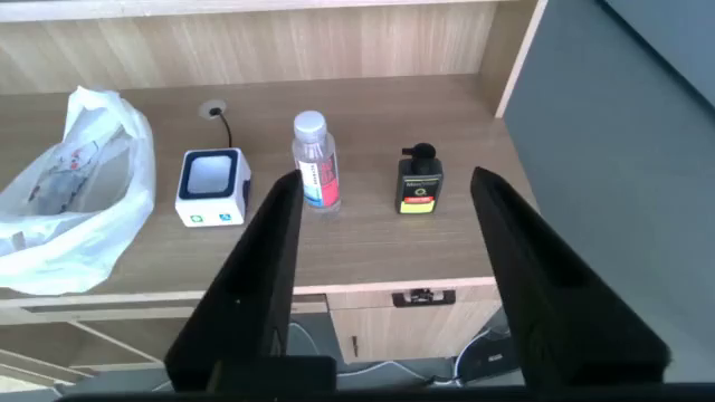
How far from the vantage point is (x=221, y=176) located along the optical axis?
21.20 inches

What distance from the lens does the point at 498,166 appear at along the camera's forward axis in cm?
62.1

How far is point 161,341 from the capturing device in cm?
100.4

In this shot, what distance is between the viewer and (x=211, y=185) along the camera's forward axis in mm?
533

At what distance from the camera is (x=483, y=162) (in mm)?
625

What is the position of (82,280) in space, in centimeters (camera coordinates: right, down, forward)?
(-37.2, 11.5, 48.8)

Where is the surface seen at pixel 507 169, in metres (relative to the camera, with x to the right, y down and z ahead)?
(0.258, -0.047, 0.617)

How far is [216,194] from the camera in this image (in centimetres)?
50.9

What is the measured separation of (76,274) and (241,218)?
22.7cm

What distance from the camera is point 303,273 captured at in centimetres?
50.7

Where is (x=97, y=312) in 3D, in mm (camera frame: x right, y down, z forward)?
(-405, 182, 564)

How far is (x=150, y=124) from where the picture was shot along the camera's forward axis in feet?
2.130

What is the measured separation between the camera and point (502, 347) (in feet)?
3.497

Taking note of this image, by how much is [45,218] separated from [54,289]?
0.099 metres
